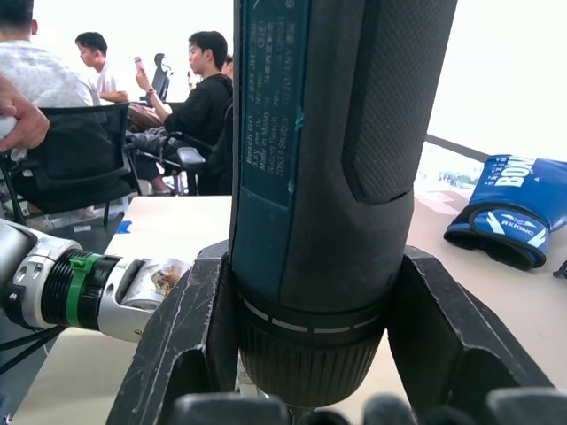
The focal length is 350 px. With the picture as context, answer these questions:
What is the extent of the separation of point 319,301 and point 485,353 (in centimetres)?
2.9

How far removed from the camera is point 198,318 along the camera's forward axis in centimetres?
6.1

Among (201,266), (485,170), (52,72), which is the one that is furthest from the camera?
(52,72)

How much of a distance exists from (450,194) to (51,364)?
73.6cm

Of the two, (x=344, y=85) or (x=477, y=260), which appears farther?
(x=477, y=260)

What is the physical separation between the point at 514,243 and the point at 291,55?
0.528 m

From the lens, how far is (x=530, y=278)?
463 millimetres

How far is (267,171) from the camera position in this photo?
0.061m

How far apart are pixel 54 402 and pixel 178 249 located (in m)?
0.237

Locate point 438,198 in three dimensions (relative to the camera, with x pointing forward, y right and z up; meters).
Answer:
(0.718, 0.313, 0.028)

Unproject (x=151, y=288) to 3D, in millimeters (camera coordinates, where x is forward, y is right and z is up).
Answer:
(250, -97, -55)

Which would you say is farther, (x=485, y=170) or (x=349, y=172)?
(x=485, y=170)

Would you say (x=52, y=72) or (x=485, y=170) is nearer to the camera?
(x=485, y=170)

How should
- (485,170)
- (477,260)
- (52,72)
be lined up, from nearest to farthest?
(477,260) → (485,170) → (52,72)

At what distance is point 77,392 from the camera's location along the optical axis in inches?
10.65

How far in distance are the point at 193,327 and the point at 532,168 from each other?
691 millimetres

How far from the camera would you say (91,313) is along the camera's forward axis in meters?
0.244

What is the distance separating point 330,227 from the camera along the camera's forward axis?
0.199ft

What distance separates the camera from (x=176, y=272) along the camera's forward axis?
0.865 ft

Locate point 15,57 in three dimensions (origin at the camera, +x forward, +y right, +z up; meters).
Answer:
(1.205, -0.952, 0.541)

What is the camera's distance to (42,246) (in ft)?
0.859

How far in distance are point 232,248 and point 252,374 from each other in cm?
3.6

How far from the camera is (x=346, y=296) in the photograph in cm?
6.8
